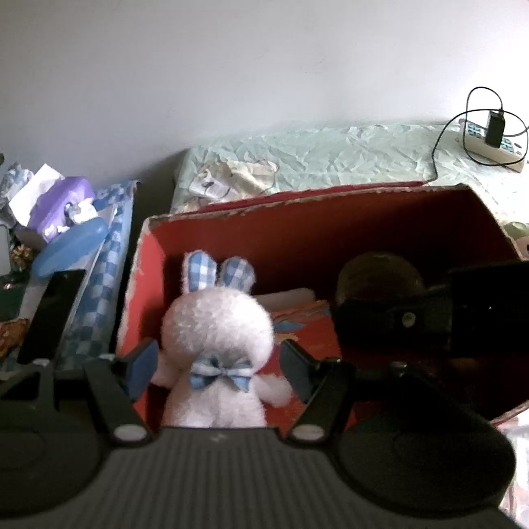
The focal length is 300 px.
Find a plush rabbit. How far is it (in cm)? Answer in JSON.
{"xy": [216, 333], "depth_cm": 17.7}
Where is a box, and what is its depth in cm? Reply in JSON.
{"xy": [298, 239], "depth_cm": 24.7}
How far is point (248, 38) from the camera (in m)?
0.422
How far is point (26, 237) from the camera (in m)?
0.455
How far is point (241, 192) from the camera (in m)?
0.447
